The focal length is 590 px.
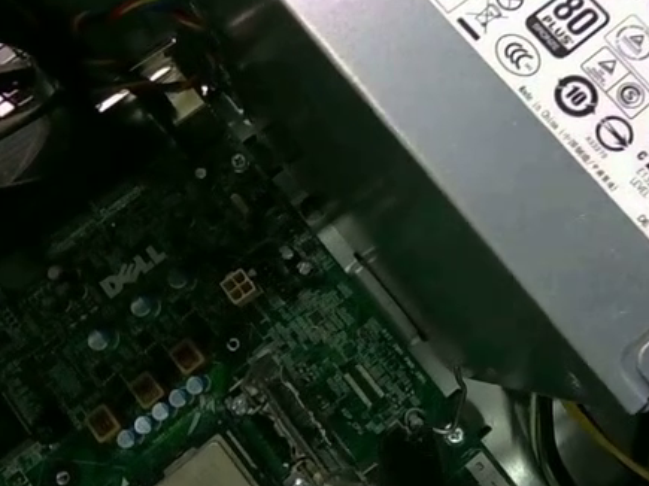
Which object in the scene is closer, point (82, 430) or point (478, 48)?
point (478, 48)

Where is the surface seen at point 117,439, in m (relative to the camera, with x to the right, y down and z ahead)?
(-0.072, 0.068, 0.212)

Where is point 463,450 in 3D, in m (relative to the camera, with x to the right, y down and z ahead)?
(0.050, 0.076, 0.212)

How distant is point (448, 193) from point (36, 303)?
0.193 meters

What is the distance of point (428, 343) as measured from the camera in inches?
8.84

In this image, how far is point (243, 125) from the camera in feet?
0.813

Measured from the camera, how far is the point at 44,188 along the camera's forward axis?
17.7 cm

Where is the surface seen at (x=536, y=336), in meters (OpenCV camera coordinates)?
(0.035, 0.015, 0.095)

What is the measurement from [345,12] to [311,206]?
0.485 ft

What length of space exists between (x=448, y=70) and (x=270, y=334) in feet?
0.498

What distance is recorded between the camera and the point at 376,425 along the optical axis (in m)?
0.216

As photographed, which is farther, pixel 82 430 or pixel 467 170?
pixel 82 430

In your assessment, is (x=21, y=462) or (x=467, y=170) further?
(x=21, y=462)

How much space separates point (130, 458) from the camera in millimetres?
217

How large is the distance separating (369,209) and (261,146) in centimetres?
10.2

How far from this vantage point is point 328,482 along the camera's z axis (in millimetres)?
211

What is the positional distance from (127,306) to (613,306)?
18.7 cm

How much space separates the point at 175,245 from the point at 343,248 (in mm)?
65

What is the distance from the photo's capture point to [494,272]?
90mm

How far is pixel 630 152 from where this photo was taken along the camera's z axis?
86mm

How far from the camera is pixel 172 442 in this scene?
0.216 metres
